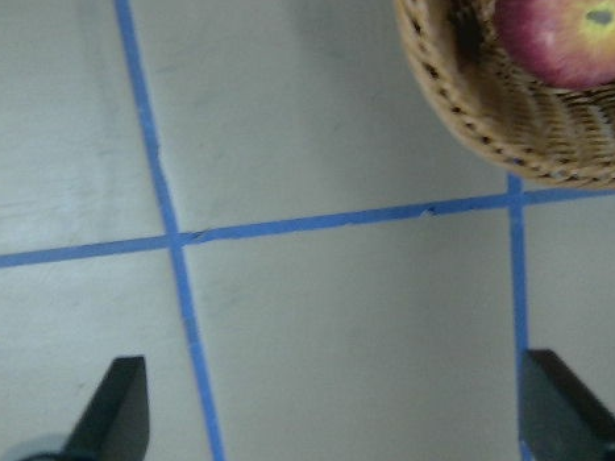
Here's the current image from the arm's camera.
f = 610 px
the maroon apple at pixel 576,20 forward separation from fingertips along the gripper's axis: 16.3 cm
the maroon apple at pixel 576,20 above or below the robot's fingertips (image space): above
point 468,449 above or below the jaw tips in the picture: below
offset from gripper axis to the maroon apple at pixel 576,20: right: 13.4 cm, up: 10.7 cm
